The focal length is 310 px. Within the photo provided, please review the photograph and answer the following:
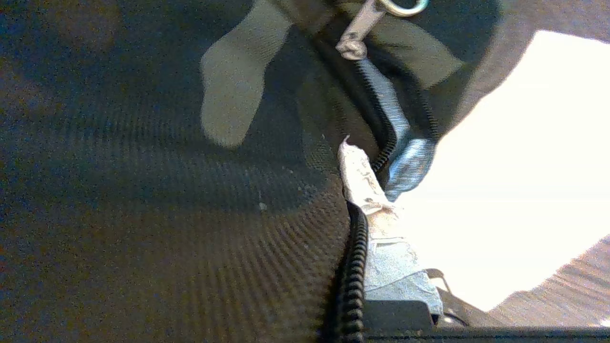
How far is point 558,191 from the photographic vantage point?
0.33 metres

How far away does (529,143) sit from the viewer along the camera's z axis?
1.031 feet

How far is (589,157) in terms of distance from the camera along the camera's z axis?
294 mm

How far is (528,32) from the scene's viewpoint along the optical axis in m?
0.26

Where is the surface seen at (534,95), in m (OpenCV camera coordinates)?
(0.212, -0.071, 0.282)

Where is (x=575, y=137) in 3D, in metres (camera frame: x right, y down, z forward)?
(0.256, -0.032, 0.289)

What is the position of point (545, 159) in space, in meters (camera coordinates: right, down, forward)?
(0.250, -0.013, 0.316)

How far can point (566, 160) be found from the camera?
30.7 cm

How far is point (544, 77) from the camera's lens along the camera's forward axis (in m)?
0.27

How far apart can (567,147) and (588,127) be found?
0.03 m

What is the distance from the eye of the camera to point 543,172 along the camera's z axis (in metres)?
0.33

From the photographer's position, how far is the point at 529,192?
0.35 m

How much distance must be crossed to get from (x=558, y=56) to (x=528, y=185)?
15.0 centimetres

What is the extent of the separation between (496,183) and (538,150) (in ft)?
0.20

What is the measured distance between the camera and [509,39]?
10.39 inches
